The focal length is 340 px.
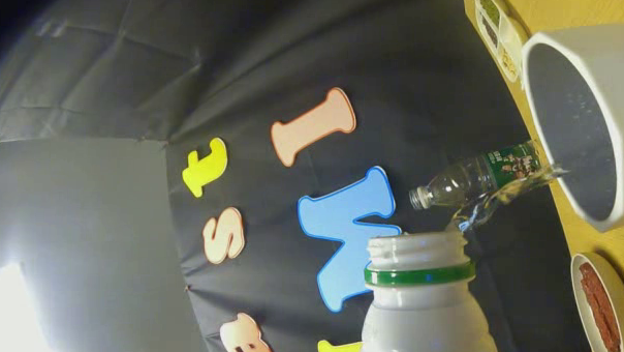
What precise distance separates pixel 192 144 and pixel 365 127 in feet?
2.197

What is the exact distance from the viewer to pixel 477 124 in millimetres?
695

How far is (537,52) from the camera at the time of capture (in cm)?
9.6

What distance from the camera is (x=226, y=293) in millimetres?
1020

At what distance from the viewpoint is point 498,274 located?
0.604 meters

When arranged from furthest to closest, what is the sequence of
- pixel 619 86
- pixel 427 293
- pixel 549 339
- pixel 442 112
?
1. pixel 442 112
2. pixel 549 339
3. pixel 427 293
4. pixel 619 86

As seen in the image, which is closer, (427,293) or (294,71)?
(427,293)

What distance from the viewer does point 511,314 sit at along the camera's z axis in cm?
56.7

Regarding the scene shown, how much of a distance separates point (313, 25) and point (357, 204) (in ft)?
2.028

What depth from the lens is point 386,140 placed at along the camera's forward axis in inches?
31.67

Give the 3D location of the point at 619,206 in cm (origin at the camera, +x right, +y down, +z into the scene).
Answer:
(7.8, 0.4, 6.1)

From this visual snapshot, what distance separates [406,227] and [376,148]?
0.757 feet

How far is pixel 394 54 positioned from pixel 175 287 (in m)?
1.205

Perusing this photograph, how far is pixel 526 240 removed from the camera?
58.8 cm

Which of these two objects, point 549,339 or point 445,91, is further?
point 445,91

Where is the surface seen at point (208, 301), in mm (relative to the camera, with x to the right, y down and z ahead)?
(-388, 447, 1069)

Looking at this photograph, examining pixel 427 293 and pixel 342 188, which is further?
pixel 342 188

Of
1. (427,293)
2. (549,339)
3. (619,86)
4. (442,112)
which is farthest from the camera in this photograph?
(442,112)

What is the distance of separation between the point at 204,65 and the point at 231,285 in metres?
0.826

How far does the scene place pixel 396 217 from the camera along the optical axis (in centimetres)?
76.0

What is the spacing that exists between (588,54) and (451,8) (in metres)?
0.894

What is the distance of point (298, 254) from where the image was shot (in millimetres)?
888

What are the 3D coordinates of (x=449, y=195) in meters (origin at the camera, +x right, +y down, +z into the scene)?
(0.170, 0.024, 0.397)
